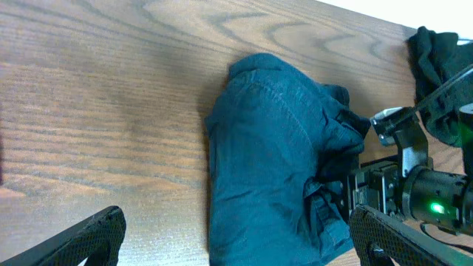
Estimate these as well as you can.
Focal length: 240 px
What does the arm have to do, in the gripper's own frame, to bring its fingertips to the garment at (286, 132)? 2.4 inches right; 2.4 inches down; 8.0 inches forward.
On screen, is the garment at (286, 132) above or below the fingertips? Above.
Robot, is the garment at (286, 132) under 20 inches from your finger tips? Yes.
